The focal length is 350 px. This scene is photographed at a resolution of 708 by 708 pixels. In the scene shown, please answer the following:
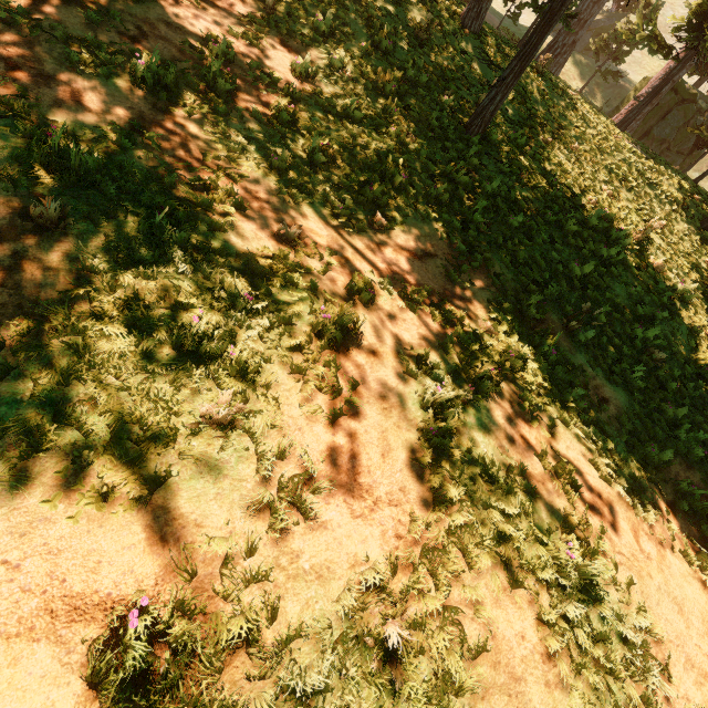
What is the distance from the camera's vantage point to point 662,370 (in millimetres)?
8953

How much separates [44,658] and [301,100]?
1004 cm

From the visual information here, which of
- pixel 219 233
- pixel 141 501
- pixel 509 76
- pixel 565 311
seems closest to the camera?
pixel 141 501

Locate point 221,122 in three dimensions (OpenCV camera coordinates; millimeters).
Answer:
(-2499, -4381, 6691)

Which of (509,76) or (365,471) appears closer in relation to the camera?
(365,471)

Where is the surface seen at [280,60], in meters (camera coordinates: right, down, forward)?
(-1.83, -7.29, 8.79)

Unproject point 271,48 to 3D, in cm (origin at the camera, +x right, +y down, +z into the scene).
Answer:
(-207, -768, 889)

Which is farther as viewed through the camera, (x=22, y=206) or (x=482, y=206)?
(x=482, y=206)

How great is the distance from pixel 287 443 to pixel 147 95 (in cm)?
668

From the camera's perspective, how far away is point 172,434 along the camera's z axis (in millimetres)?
3285

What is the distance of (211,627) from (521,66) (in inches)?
503

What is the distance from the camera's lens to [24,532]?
8.28ft

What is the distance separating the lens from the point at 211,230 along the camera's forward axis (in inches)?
200

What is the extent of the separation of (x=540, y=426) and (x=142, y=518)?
5.61 metres

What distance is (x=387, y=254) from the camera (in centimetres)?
684

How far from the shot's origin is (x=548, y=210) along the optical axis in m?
9.82

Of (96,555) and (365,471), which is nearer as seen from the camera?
(96,555)

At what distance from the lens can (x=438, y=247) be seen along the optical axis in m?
7.83

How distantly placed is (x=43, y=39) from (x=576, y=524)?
1100 centimetres

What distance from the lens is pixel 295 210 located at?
6352 mm

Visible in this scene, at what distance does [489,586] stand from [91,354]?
15.3 feet

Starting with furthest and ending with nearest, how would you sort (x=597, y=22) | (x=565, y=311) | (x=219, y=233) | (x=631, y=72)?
(x=631, y=72)
(x=597, y=22)
(x=565, y=311)
(x=219, y=233)

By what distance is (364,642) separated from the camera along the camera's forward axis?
2994mm
